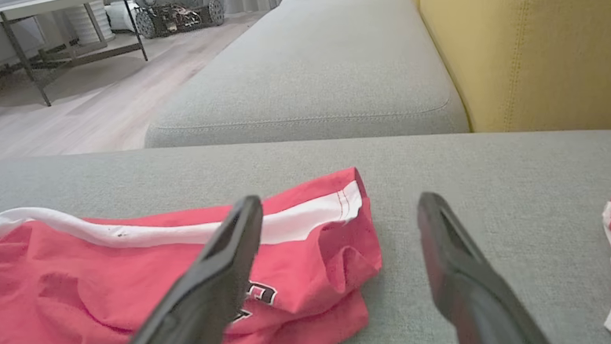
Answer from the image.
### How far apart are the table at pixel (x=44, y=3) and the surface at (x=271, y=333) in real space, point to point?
2264 millimeters

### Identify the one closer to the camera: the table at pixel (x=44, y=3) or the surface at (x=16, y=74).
the table at pixel (x=44, y=3)

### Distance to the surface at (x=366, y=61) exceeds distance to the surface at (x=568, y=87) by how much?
255 millimeters

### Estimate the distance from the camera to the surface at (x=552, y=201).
294 millimeters

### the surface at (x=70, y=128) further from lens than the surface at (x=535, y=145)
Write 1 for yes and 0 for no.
1

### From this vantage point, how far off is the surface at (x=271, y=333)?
210 millimeters

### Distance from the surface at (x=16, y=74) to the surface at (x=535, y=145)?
3296 millimeters

